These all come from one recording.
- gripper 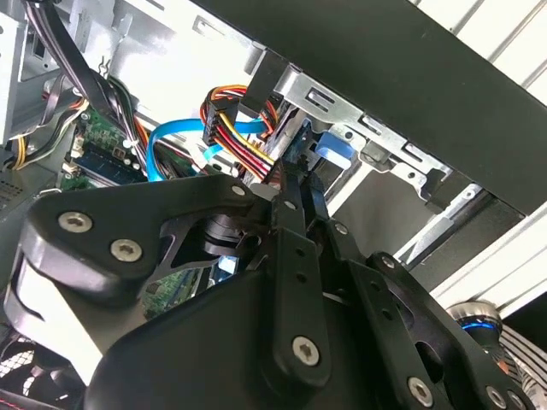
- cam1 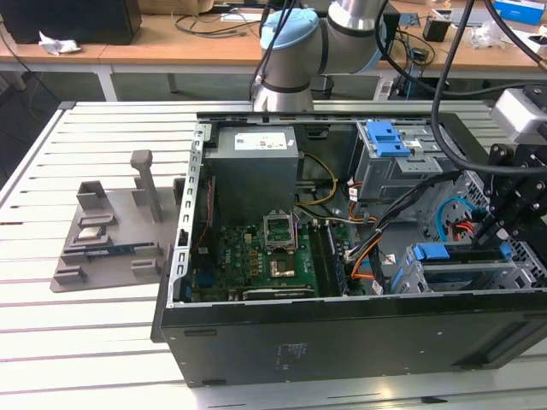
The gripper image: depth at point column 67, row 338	6.8 centimeters
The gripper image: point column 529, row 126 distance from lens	12.4 centimeters
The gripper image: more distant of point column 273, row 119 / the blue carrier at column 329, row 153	point column 273, row 119
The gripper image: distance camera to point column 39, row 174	34.0 centimeters
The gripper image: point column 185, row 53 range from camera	28.7 centimeters
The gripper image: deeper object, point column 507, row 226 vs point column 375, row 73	point column 507, row 226
